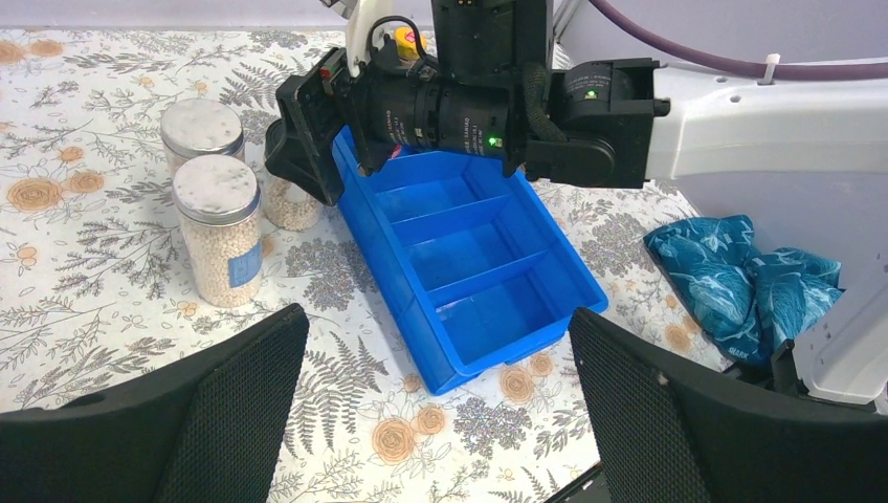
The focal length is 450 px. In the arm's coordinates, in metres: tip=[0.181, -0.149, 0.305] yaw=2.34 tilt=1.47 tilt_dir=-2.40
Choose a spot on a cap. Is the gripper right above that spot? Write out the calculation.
Cap: pixel (201, 130)
Going straight down, the gripper lands at: (334, 463)
Gap right in the picture ~ -0.147 m
Gap up in the picture ~ 0.201 m
Picture right, in the arm's axes = (cos(yaw), sin(yaw)) = (cos(2.34), sin(2.34)) = (-0.696, 0.718)
Picture up, in the arm's axes = (-sin(yaw), cos(yaw)) = (-0.718, -0.696)
Move = gap right * picture right + gap up * picture up = -0.147 * (-0.696, 0.718) + 0.201 * (-0.718, -0.696) = (-0.042, -0.245) m
New position = tip + move = (0.181, -0.149) + (-0.042, -0.245) = (0.139, -0.394) m
Distance to move = sqrt((-0.042)**2 + (-0.245)**2) = 0.249 m
Lined up (within 0.02 m)? 0.249 >= 0.02, so no
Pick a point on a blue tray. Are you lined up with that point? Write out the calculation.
Blue tray: pixel (485, 280)
Going straight down, the gripper lands at: (334, 463)
Gap right in the picture ~ 0.132 m
Gap up in the picture ~ 0.187 m
Picture right, in the arm's axes = (cos(yaw), sin(yaw)) = (cos(2.34), sin(2.34)) = (-0.696, 0.718)
Picture up, in the arm's axes = (-sin(yaw), cos(yaw)) = (-0.718, -0.696)
Move = gap right * picture right + gap up * picture up = 0.132 * (-0.696, 0.718) + 0.187 * (-0.718, -0.696) = (-0.226, -0.035) m
New position = tip + move = (0.181, -0.149) + (-0.226, -0.035) = (-0.045, -0.184) m
Distance to move = sqrt((-0.226)**2 + (-0.035)**2) = 0.229 m
Lined up (within 0.02 m)? 0.229 >= 0.02, so no
